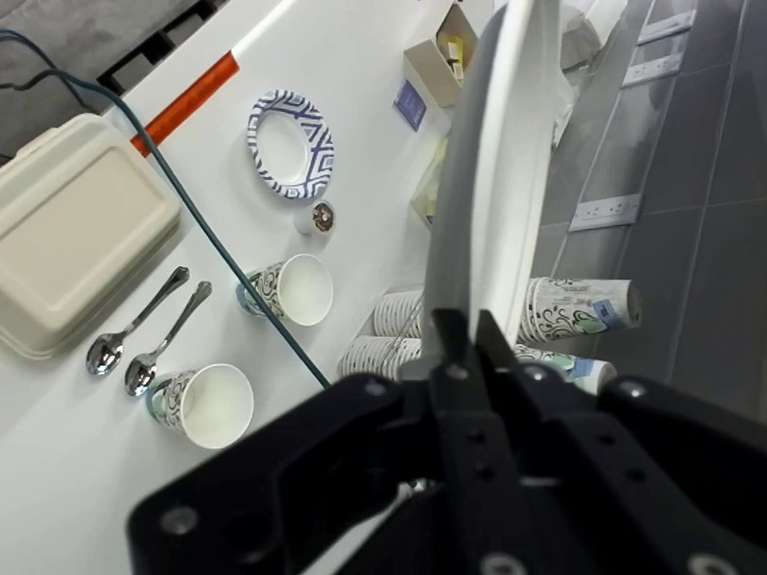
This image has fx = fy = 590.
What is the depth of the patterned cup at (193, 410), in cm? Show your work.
Actual span ≈ 11.0 cm
Opposite edges: (155, 419), (253, 398)
Span in pixels = √((253 - 155)² + (419 - 398)²) = 100 px
Depth = focal length × actual span / span in pixels = 590 × 11.0 / 100 = 64.9 cm
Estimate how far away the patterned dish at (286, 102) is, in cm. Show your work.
Actual span ≈ 15.1 cm
Opposite edges: (273, 91), (308, 197)
Span in pixels = √((308 - 273)² + (197 - 91)²) = 112 px
Depth = focal length × actual span / span in pixels = 590 × 15.1 / 112 = 79.5 cm
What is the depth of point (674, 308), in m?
0.806
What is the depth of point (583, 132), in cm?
122.5
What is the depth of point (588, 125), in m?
1.231
